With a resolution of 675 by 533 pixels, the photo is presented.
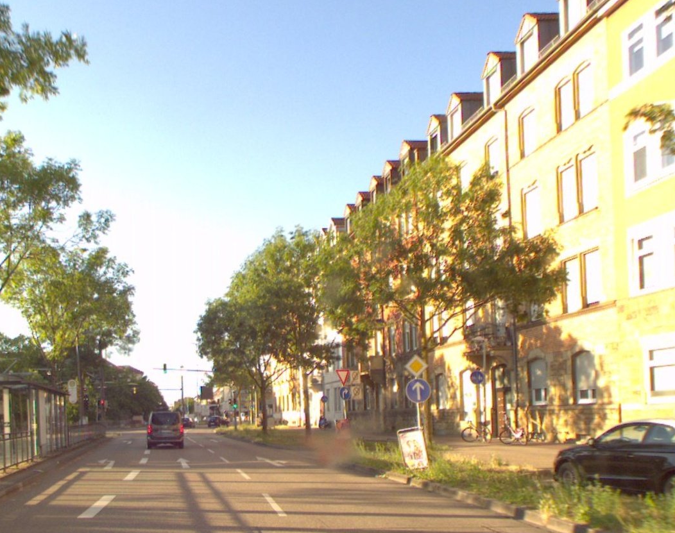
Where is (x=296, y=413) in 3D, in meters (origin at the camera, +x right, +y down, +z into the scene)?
(-4.62, 15.73, 68.61)

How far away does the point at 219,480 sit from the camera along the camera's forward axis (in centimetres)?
1439

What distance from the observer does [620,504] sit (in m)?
9.80

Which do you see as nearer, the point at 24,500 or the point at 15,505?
the point at 15,505

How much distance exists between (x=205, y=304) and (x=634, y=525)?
36.5m

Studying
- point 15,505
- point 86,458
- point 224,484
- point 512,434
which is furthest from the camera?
point 512,434

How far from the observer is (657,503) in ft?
29.9

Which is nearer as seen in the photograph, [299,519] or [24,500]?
[299,519]

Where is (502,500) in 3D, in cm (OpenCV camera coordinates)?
(266, 380, 1062)

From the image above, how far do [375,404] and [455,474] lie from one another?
110 feet

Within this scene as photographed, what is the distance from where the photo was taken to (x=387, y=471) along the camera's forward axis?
15.7m

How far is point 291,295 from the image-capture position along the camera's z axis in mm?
28081

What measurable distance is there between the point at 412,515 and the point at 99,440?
107 feet

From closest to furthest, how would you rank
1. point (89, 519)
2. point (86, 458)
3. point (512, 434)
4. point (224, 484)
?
point (89, 519), point (224, 484), point (86, 458), point (512, 434)

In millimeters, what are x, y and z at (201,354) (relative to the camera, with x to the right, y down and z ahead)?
(-8760, 5295, 39307)

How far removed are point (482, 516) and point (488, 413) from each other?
75.1ft

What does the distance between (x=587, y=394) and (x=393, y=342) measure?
18766 mm

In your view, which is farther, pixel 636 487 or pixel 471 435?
pixel 471 435

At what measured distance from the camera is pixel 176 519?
8670 mm

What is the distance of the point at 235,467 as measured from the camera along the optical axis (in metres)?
18.5

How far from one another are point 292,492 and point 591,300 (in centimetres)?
1754

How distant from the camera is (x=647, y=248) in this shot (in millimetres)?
24053

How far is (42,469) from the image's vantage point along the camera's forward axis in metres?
15.7
